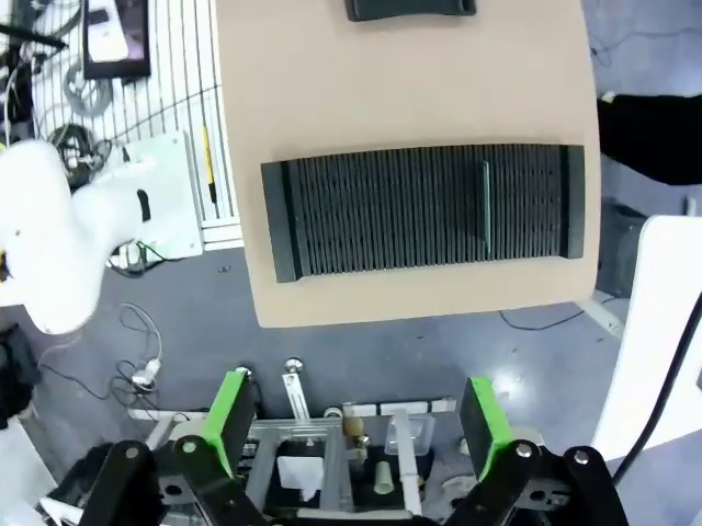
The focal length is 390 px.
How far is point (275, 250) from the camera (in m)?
0.556
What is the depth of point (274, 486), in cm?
155.0
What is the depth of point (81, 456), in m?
1.997
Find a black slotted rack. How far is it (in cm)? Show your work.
Pixel: (384, 209)
Endpoints: (421, 147), (431, 265)
Size in pixels = sqrt((431 - 421)^2 + (265 - 147)^2) = 118 px
Real size: about 17.7 cm
Distance from the camera = focal length * real size / size in pixels = 390 * 17.7 / 118 = 58.5 cm
